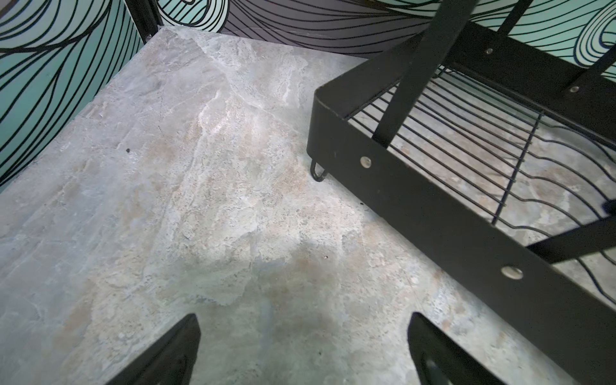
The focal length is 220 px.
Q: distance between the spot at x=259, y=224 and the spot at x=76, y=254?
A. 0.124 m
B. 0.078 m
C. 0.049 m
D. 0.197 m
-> A
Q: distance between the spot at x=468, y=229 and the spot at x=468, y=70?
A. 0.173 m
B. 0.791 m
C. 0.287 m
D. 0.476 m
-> C
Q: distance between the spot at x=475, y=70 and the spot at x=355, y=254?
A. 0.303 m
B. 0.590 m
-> A
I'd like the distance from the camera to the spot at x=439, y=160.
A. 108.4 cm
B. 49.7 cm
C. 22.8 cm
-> C
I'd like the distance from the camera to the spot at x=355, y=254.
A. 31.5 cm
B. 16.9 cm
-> B
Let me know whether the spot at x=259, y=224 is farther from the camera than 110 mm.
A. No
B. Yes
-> B
